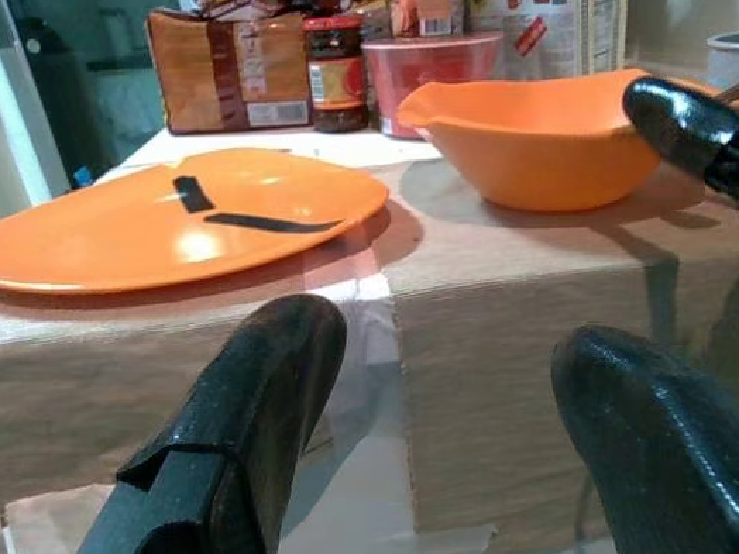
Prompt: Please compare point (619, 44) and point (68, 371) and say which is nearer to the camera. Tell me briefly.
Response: In the comparison between point (619, 44) and point (68, 371), the closer to the camera is point (68, 371).

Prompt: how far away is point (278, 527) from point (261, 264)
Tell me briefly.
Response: From point (261, 264) to point (278, 527) it is 8 inches.

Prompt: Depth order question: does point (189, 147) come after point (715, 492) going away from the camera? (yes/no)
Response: yes

